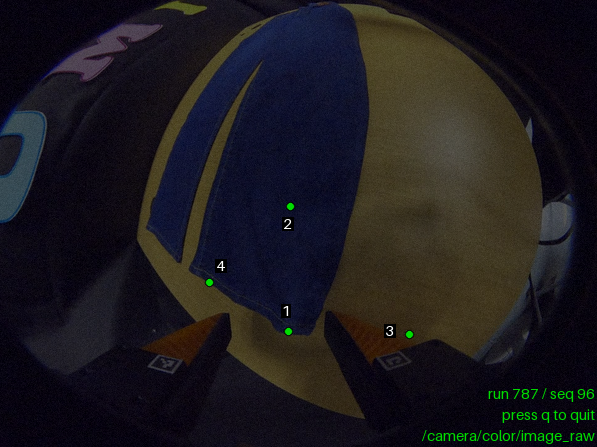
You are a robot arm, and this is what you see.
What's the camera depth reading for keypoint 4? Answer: 21.7 centimeters
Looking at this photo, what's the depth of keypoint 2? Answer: 16.9 centimeters
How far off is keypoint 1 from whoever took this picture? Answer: 15.4 centimeters
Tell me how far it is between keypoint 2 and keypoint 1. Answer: 12.8 centimeters
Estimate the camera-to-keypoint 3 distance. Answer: 11.1 centimeters
